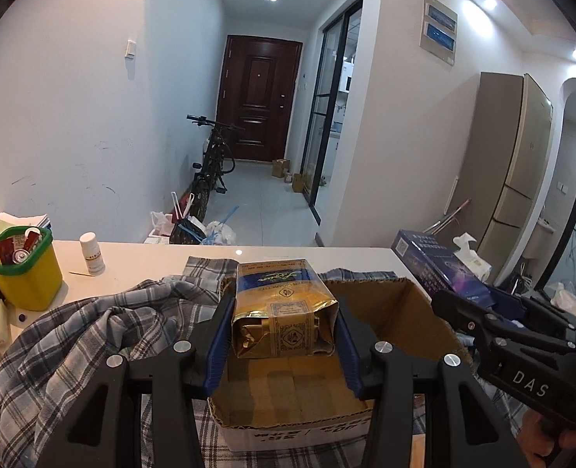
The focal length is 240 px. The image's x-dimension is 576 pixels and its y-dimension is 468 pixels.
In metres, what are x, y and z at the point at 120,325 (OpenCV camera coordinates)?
(-0.173, 0.094, 0.189)

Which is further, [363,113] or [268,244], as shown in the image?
[268,244]

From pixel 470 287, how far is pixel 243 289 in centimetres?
15.7

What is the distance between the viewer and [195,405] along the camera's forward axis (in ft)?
0.562

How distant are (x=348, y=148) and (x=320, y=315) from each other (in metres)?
1.475

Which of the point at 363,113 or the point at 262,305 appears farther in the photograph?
the point at 363,113

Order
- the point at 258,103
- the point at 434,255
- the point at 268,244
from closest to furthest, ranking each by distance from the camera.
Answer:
the point at 434,255 → the point at 268,244 → the point at 258,103

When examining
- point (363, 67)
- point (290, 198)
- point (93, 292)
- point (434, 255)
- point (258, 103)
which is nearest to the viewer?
point (434, 255)

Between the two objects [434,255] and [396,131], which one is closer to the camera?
[434,255]

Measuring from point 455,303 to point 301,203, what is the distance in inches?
100.59

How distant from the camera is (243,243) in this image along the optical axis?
1.778 m

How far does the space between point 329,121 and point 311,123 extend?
59.8 cm

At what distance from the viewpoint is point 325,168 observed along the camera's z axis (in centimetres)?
251.5

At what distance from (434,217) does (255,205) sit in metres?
1.678

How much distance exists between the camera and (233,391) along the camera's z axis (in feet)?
0.611

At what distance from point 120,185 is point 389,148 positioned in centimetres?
154.1

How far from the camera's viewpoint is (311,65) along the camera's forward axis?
263.2cm

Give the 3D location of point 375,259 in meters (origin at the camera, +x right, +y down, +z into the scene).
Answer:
(0.177, 0.051, 0.461)

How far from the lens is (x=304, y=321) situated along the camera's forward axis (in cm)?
9.4

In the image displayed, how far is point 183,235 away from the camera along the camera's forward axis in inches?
49.83

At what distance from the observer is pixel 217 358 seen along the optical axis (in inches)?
2.88

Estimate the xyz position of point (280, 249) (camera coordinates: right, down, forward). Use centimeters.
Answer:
(-1.3, 2.9, 43.9)

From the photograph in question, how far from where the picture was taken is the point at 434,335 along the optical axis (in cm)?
19.5
